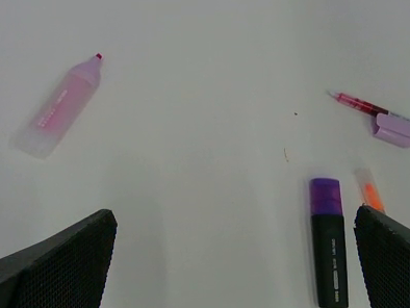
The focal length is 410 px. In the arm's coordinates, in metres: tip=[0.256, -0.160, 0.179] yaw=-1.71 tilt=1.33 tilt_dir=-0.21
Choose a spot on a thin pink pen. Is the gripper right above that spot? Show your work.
Thin pink pen: pixel (356, 103)
Where the gripper would land: (174, 287)
Gap right in the picture: about 0.164 m
Gap up in the picture: about 0.177 m
Picture right, in the arm's axes = (cos(yaw), sin(yaw)) = (cos(-1.71), sin(-1.71)) = (-0.139, -0.990)
Picture up, in the arm's axes = (-sin(yaw), cos(yaw)) = (0.990, -0.139)
Move = gap right * picture right + gap up * picture up = 0.164 * (-0.139, -0.990) + 0.177 * (0.990, -0.139) = (0.152, -0.187) m
Goal = tip + move = (0.256, -0.160) + (0.152, -0.187) = (0.408, -0.347) m
Distance to move = sqrt(0.152^2 + (-0.187)^2) = 0.241 m
Lined up (within 0.02 m)? 0.241 >= 0.02, so no
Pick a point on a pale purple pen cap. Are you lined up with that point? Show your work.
Pale purple pen cap: pixel (394, 130)
Where the gripper would land: (174, 287)
Gap right in the picture: about 0.196 m
Gap up in the picture: about 0.148 m
Picture right, in the arm's axes = (cos(yaw), sin(yaw)) = (cos(-1.71), sin(-1.71)) = (-0.139, -0.990)
Picture up, in the arm's axes = (-sin(yaw), cos(yaw)) = (0.990, -0.139)
Move = gap right * picture right + gap up * picture up = 0.196 * (-0.139, -0.990) + 0.148 * (0.990, -0.139) = (0.119, -0.215) m
Goal = tip + move = (0.256, -0.160) + (0.119, -0.215) = (0.375, -0.375) m
Distance to move = sqrt(0.119^2 + (-0.215)^2) = 0.246 m
Lined up (within 0.02 m)? 0.246 >= 0.02, so no
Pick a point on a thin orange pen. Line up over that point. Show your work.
Thin orange pen: pixel (370, 192)
Where the gripper would land: (174, 287)
Gap right in the picture: about 0.169 m
Gap up in the picture: about 0.087 m
Picture right, in the arm's axes = (cos(yaw), sin(yaw)) = (cos(-1.71), sin(-1.71)) = (-0.139, -0.990)
Picture up, in the arm's axes = (-sin(yaw), cos(yaw)) = (0.990, -0.139)
Move = gap right * picture right + gap up * picture up = 0.169 * (-0.139, -0.990) + 0.087 * (0.990, -0.139) = (0.063, -0.179) m
Goal = tip + move = (0.256, -0.160) + (0.063, -0.179) = (0.319, -0.339) m
Distance to move = sqrt(0.063^2 + (-0.179)^2) = 0.190 m
Already lined up (within 0.02 m)? 0.190 >= 0.02, so no
